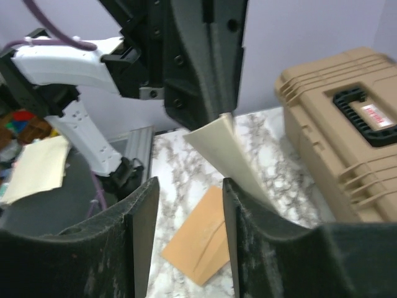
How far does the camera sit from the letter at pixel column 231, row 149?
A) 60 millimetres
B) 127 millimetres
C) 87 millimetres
B)
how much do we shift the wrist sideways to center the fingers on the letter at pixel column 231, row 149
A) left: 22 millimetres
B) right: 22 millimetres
B)
